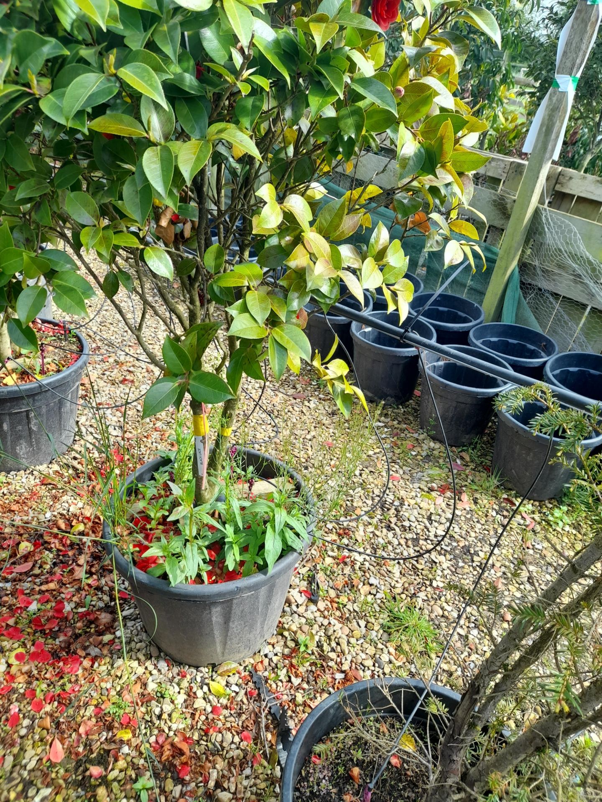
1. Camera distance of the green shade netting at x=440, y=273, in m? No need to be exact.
3.7
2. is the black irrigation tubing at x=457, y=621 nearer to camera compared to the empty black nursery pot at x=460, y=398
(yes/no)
Yes
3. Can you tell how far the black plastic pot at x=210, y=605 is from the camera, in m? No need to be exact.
1.5
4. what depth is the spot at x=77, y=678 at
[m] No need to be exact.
1.6
